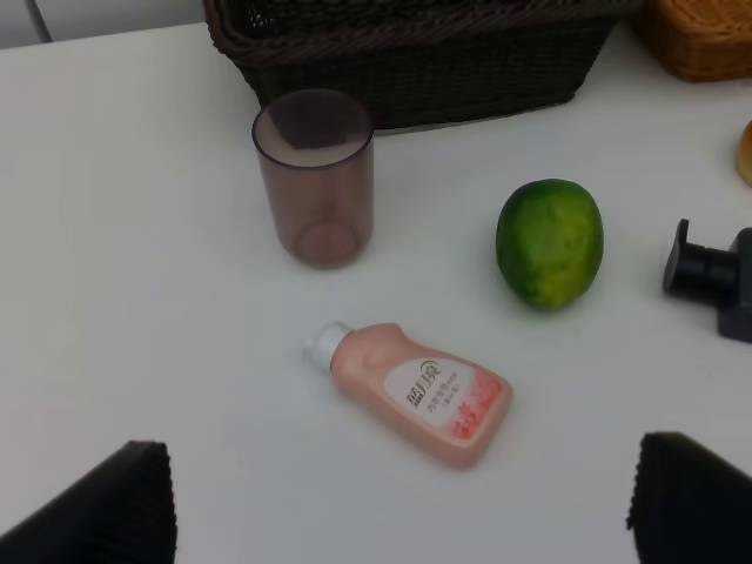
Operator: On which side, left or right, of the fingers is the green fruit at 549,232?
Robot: Right.
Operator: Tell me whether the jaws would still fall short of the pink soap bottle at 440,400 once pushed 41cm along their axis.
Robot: No.
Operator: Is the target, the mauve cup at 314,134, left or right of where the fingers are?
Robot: Left.
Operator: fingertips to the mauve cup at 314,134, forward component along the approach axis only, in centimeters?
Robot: ~33.4cm.
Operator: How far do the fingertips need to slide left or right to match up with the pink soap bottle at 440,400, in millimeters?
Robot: Right 28mm.
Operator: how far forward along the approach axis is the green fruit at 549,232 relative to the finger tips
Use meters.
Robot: ~0.286m.
